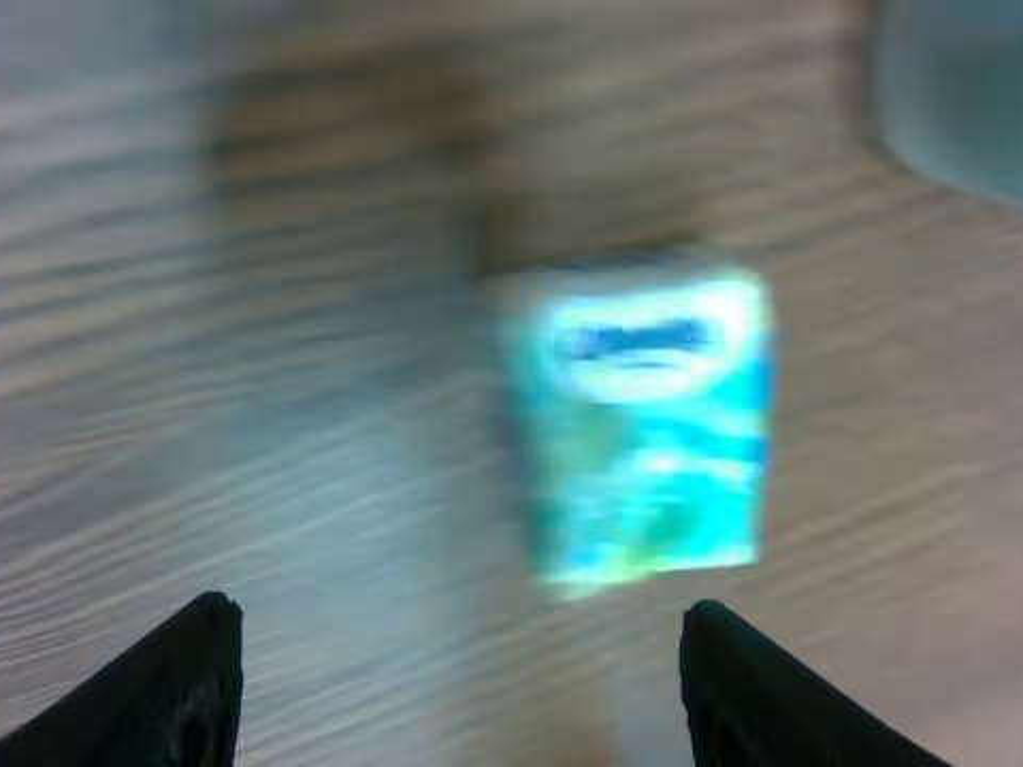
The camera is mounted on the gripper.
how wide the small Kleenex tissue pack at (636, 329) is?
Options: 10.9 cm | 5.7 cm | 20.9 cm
5.7 cm
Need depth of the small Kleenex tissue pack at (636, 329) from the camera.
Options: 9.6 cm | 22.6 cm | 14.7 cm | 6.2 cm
14.7 cm
